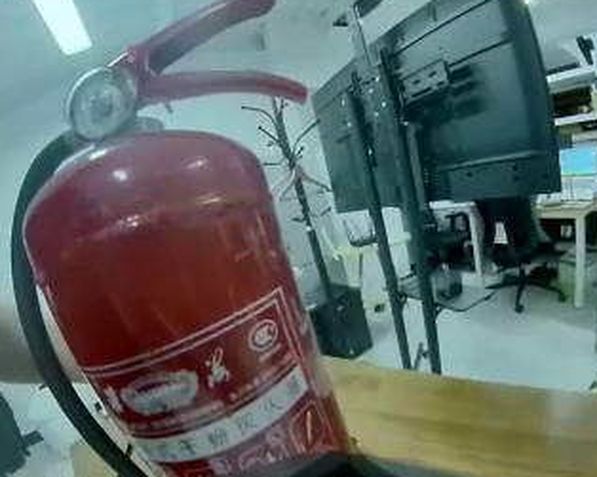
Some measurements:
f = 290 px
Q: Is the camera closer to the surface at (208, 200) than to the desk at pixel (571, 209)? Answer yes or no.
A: yes
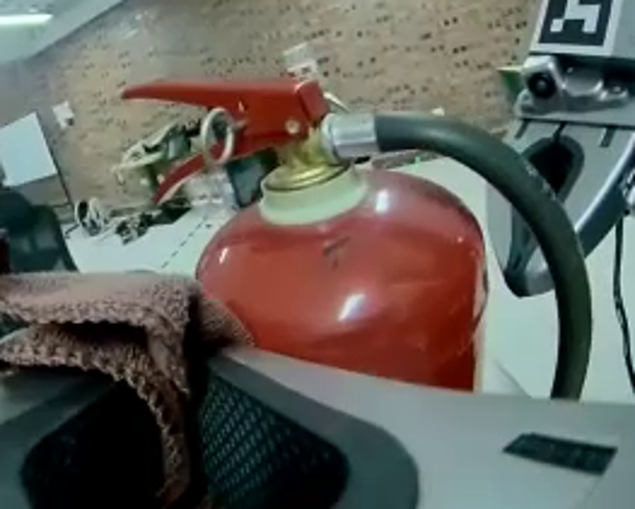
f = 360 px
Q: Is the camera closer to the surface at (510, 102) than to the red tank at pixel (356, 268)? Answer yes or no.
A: no
